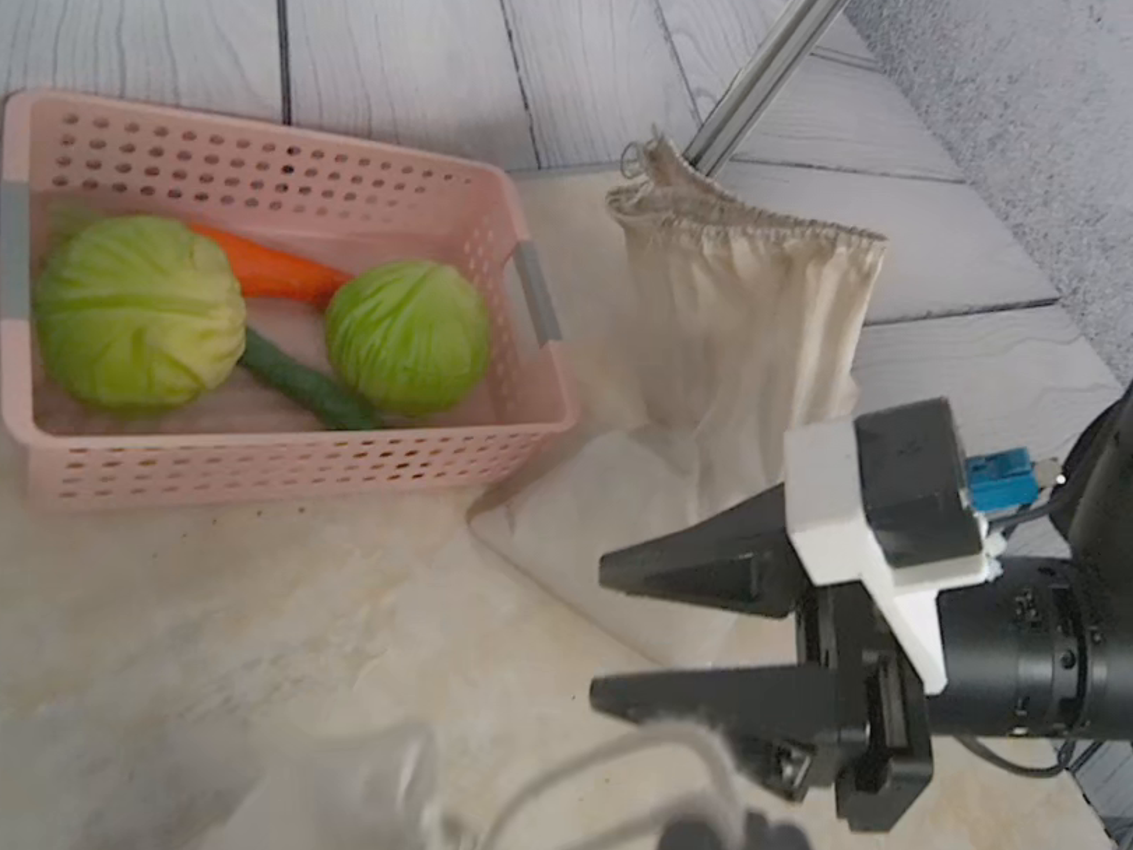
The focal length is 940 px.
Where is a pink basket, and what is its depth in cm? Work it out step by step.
Pixel: (273, 463)
Opposite edges: (288, 125), (288, 499)
Size in pixels = 499 − 125 = 374 px
True size ≈ 21.2 cm
Depth = focal length × true size / size in pixels = 940 × 21.2 / 374 = 53.3 cm
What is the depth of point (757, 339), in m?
0.529
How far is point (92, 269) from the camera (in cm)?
45.4
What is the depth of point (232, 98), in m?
0.578
